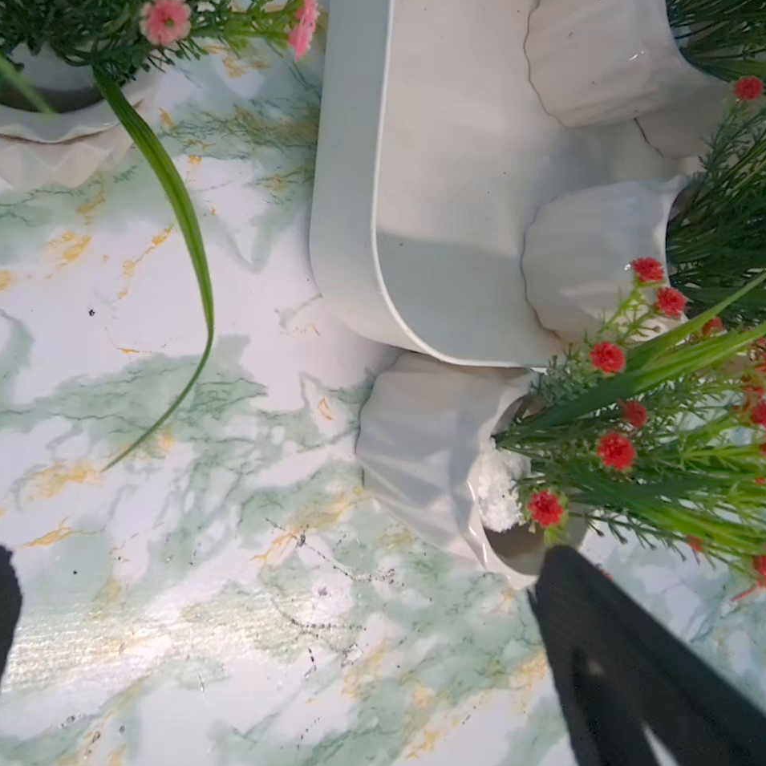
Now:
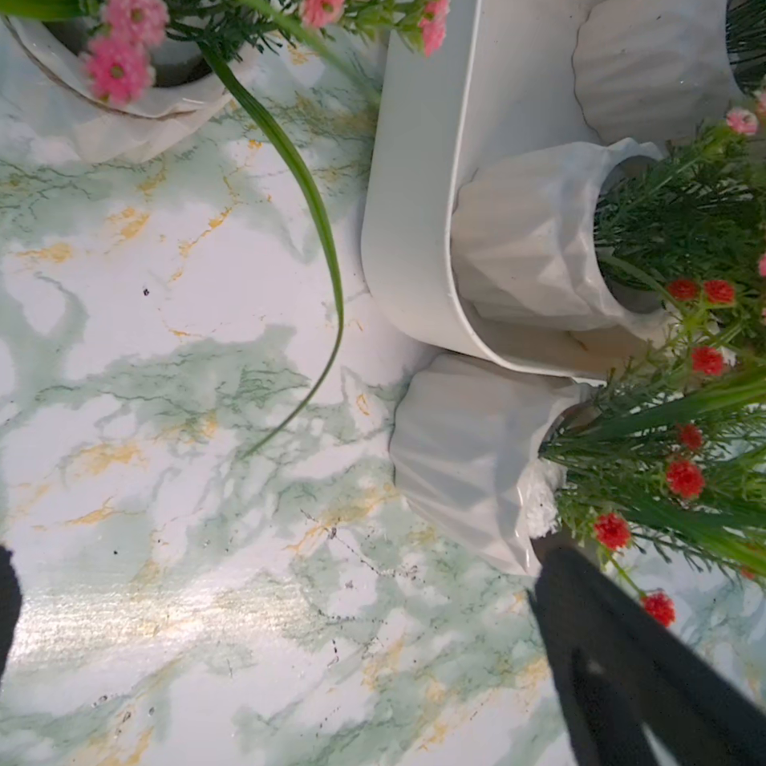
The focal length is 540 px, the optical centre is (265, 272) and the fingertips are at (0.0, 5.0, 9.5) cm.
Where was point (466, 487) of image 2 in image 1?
[424, 485]
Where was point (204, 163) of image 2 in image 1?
[144, 181]
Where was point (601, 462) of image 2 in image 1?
[553, 446]
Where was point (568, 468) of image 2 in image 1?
[529, 456]
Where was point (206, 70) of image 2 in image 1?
[102, 93]
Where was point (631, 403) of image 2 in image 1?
[571, 388]
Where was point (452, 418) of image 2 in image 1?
[410, 416]
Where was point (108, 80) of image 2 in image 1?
out of view
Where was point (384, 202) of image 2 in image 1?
[325, 206]
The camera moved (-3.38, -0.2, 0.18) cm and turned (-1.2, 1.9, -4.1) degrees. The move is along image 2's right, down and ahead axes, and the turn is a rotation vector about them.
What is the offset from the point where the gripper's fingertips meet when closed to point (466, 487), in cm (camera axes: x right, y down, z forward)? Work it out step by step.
Match in image 1: (424, 485)
Lens distortion: small
Without the rotation = (424, 485) rotated by (1.2, -1.9, 4.1) degrees = (389, 480)
Disparity in x = 389 - 466 = -77 px
Pixels from centre = 389 - 265 = 124 px
Depth = (focal length * move right - pixels from centre * move ahead) / disparity = (540 * (-3.38) - 124 * 0.18) / (-77) = (-1825.2 - 22.32) / (-77) = -1847.52 / (-77) = 24.0 cm
Right of the camera ≈ 9.0 cm
Down from the camera ≈ 9.0 cm
Offset = (right, down, depth) - fingertips = (9.0, 9.0, 24.0) - (0.0, 5.0, 9.5) = (9.0, 4.0, 14.5) cm
Between the fingers? no
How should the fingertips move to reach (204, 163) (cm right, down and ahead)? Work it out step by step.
Match in image 1: (144, 181)
Lens distortion: small
Without the rotation = (144, 181) rotated by (1.2, -1.9, 4.1) degrees = (132, 159)
Disparity in x = 132 - 204 = -72 px
Pixels from centre = 132 - 265 = -133 px
Depth = (focal length * move right - pixels from centre * move ahead) / disparity = (540 * (-3.38) - (-133) * 0.18) / (-72) = (-1825.2 - (-23.94)) / (-72) = -1801.26 / (-72) = 25.0 cm
Right of the camera ≈ -2.8 cm
Down from the camera ≈ -4.8 cm
Offset = (right, down, depth) - fingertips = (-2.8, -4.8, 25.0) - (0.0, 5.0, 9.5) = (-2.8, -9.8, 15.5) cm
Between the fingers? no
